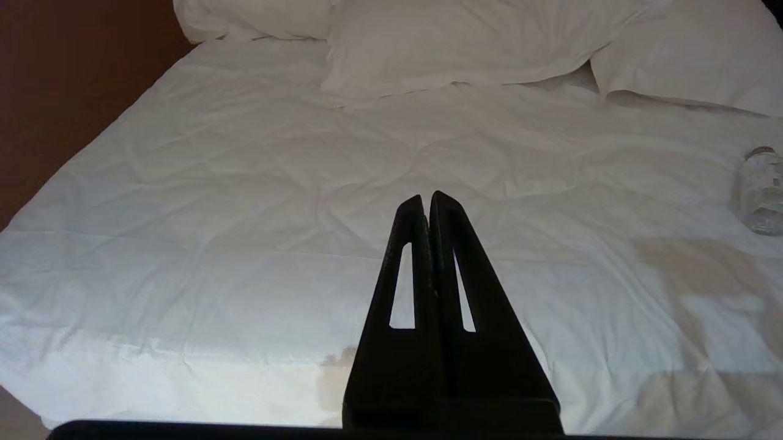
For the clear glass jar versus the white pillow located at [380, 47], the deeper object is the white pillow.
